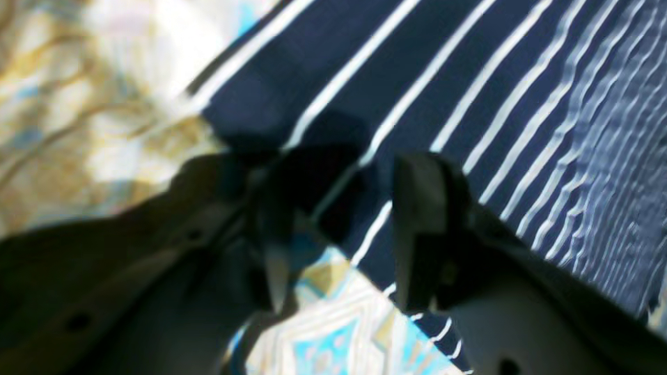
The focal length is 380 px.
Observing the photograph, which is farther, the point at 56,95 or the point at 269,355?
the point at 269,355

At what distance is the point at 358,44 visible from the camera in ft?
0.399

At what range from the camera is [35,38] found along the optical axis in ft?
0.262

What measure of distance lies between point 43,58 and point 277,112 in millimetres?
54

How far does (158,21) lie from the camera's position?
92 millimetres

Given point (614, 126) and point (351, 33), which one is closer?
point (351, 33)

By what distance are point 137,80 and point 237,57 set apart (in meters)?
0.026

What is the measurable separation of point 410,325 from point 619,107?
24.9 cm

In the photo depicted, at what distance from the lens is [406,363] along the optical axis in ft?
0.564

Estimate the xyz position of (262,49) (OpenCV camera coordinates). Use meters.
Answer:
(-0.019, -0.038, 0.108)

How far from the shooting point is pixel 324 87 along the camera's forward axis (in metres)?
0.116

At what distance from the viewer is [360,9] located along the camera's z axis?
0.404 feet

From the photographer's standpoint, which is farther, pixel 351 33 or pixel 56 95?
pixel 351 33

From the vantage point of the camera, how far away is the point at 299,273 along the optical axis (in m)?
0.128

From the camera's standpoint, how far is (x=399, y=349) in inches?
6.57

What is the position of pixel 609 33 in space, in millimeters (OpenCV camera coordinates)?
(187, -105, 247)

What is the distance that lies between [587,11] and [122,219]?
0.879ft

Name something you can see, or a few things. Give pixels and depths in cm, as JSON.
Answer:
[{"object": "tablecloth", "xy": [335, 364], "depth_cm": 14.4}]
